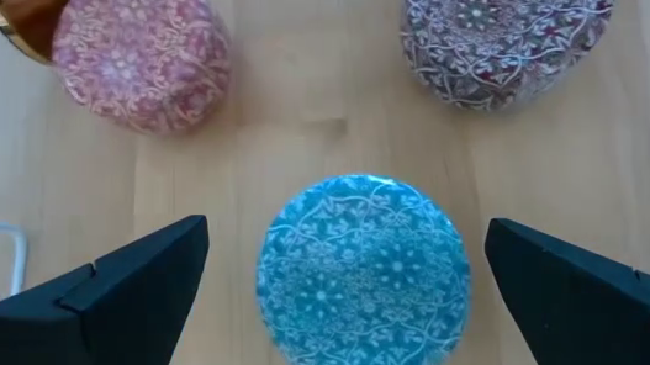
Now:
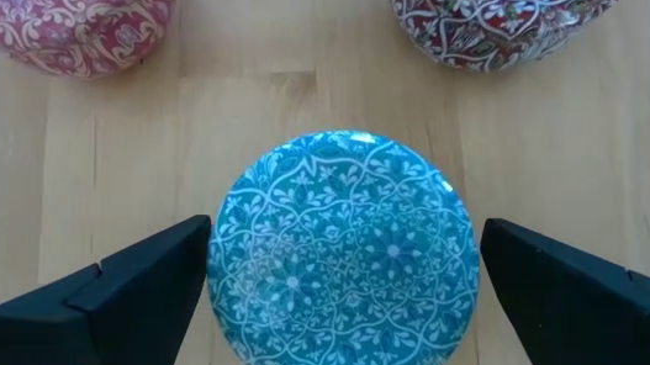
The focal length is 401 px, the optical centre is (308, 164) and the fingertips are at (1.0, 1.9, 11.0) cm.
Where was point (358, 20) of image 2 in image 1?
[381, 73]
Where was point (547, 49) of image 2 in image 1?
[538, 91]
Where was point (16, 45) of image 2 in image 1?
[122, 116]
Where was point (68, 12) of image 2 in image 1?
[157, 90]
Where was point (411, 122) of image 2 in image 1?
[429, 155]
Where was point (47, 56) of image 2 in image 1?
[141, 121]
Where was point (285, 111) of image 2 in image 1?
[323, 151]
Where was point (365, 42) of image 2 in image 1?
[388, 91]
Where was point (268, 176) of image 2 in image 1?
[296, 214]
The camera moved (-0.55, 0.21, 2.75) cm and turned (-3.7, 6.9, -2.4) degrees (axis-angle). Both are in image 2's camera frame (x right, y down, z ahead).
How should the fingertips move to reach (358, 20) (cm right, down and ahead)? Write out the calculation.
Same point in image 1: (381, 73)
Lens distortion: small
With the camera's turn undone = (381, 73) rotated by (3.7, -6.9, 2.4) degrees = (337, 49)
Parallax in y = 49 - 20 = 29 px
Pixels from centre = 49 - 164 = -115 px
Depth = (focal length * move down - pixels from centre * move ahead) / parallax = (401 * 0.21 - (-115) * 2.75) / 29 = (84.21 - (-316.25)) / 29 = 400.46 / 29 = 13.8 cm
Right of the camera = (x - centre x) * depth / focal length = (358 - 308) * 13.8 / 401 = 1.7 cm
Down from the camera = (y - centre y) * depth / focal length = (20 - 164) * 13.8 / 401 = -5.0 cm
Offset = (right, down, depth) - fingertips = (1.7, -5.0, 13.8) - (1.0, 1.9, 11.0) = (0.7, -6.9, 2.8) cm
Would the fingertips close on that exact spot? no
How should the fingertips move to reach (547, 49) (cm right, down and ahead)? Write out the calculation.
Same point in image 1: (538, 91)
Lens distortion: small
With the camera's turn undone = (538, 91) rotated by (3.7, -6.9, 2.4) degrees = (483, 77)
Parallax in x = 483 - 547 = -64 px
Pixels from centre = 483 - 308 = 175 px
Depth = (focal length * move right - pixels from centre * move ahead) / parallax = (401 * (-0.55) - 175 * 2.75) / (-64) = (-220.55 - 481.25) / (-64) = -701.8 / (-64) = 11.0 cm
Right of the camera = (x - centre x) * depth / focal length = (547 - 308) * 11.0 / 401 = 6.6 cm
Down from the camera = (y - centre y) * depth / focal length = (49 - 164) * 11.0 / 401 = -3.2 cm
Offset = (right, down, depth) - fingertips = (6.6, -3.2, 11.0) - (1.0, 1.9, 11.0) = (5.6, -5.1, 0.0) cm
Would the fingertips close on that exact spot? no
